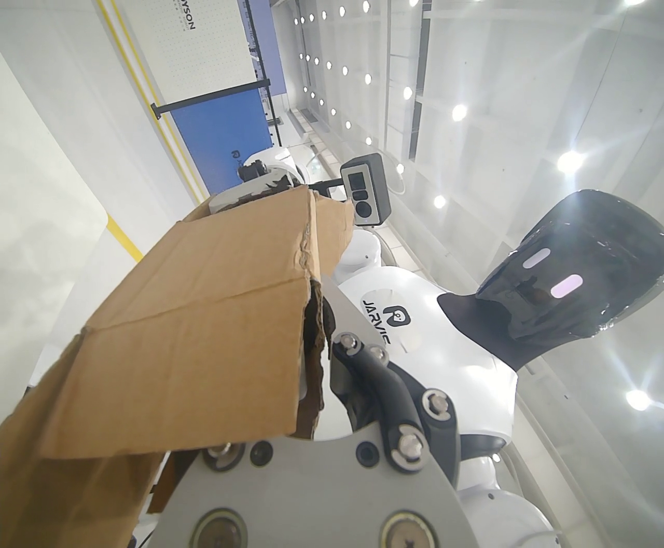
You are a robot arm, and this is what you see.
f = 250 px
From the look of it, the point at <57, 115> is 1155 mm from the camera.
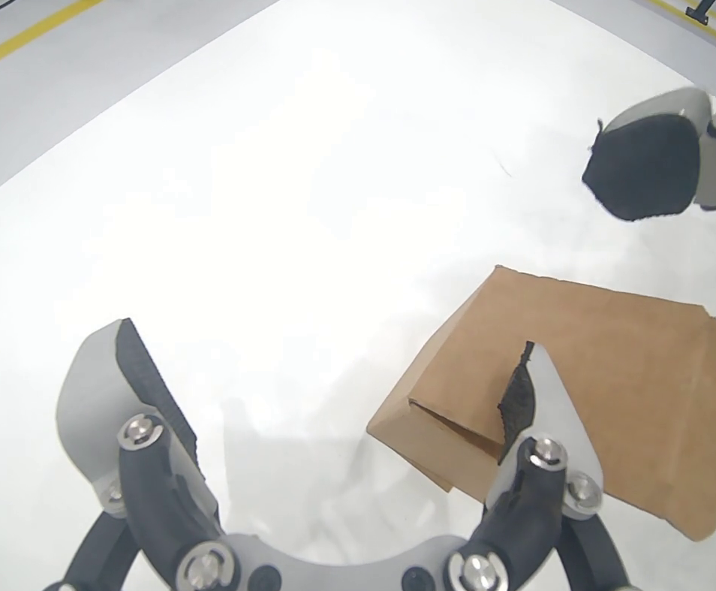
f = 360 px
From the look of it, the point at <246, 341> is 215 mm from the camera.
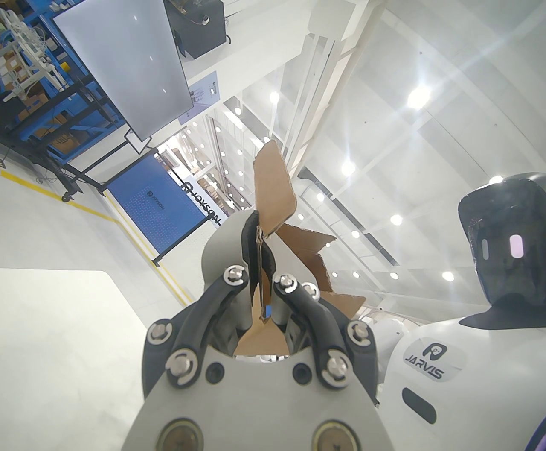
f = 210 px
From the look of it, the point at <288, 131> is 5134 mm from the camera.
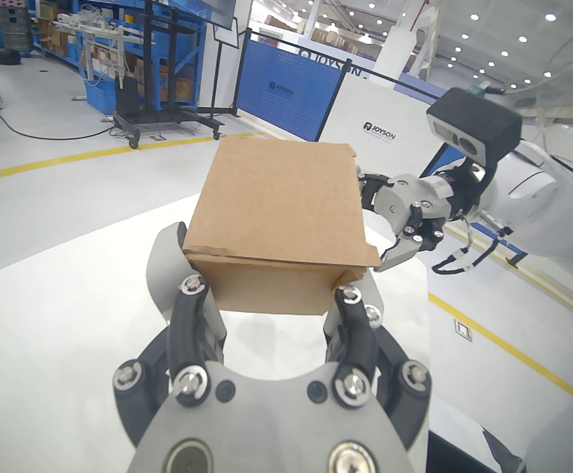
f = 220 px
From the look of it, the point at <230, 344> is 290 mm from the camera.
